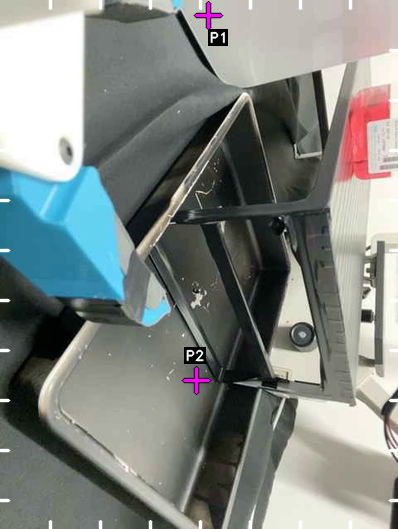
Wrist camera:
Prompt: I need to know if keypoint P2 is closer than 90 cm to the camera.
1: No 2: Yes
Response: 2

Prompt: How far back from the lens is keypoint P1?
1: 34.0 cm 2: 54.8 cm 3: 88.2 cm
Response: 1

